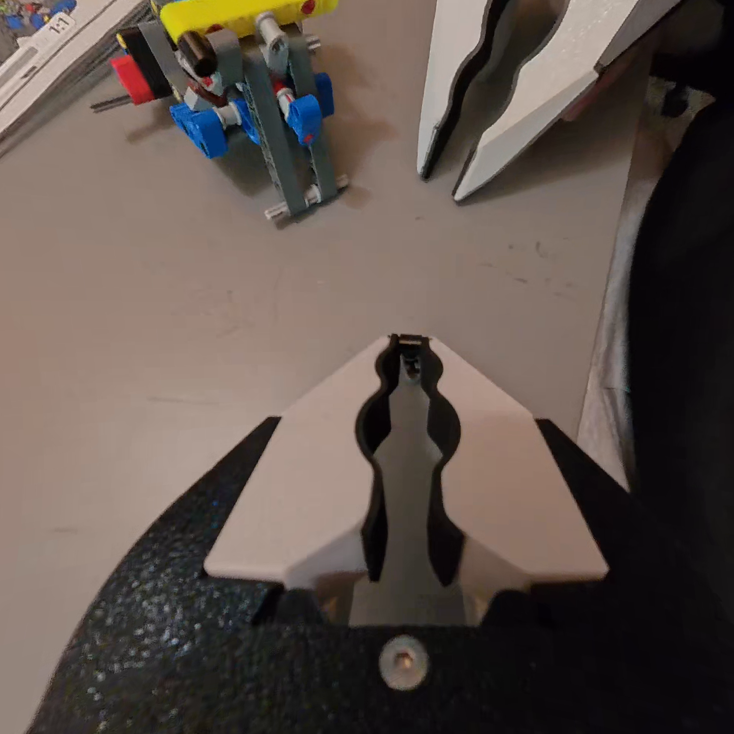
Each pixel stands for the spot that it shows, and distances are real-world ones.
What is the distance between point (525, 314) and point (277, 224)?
4.44 inches

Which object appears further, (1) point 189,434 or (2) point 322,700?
(1) point 189,434

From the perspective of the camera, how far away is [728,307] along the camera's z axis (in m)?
0.160

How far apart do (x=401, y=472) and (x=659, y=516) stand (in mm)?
117

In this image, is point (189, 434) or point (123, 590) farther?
point (189, 434)

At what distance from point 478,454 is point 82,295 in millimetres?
165

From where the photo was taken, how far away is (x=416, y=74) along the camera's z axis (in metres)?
0.203

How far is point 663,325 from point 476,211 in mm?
104

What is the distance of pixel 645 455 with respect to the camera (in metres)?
0.171

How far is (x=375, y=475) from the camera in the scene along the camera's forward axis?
8.1cm

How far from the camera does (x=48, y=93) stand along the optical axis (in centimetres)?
19.1

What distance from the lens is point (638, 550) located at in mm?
62

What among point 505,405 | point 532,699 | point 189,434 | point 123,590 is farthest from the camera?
point 189,434

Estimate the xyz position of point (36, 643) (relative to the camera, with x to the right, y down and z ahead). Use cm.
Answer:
(-10.4, 8.9, 13.7)

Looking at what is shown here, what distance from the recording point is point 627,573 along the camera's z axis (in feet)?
0.192

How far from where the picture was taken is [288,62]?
14.2 cm

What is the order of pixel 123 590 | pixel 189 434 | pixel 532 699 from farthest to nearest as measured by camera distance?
1. pixel 189 434
2. pixel 123 590
3. pixel 532 699

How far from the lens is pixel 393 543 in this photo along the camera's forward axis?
144 millimetres

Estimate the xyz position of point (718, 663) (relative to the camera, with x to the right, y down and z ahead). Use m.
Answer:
(0.047, 0.039, 0.047)

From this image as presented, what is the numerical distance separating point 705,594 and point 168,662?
0.077 m

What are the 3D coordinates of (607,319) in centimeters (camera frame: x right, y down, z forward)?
(13.3, -2.5, 21.1)

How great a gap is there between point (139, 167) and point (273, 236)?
0.212ft
